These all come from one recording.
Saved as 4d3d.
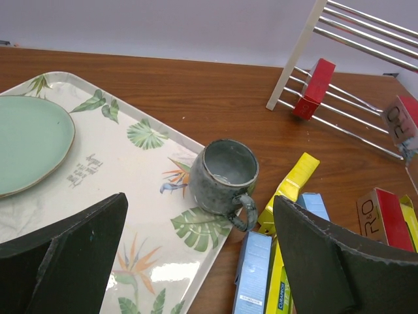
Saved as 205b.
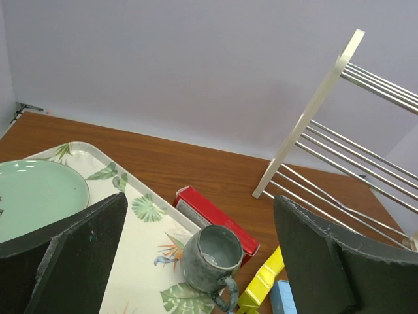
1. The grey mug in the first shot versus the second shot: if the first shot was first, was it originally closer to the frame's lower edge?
no
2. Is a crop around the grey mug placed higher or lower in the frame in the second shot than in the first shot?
lower
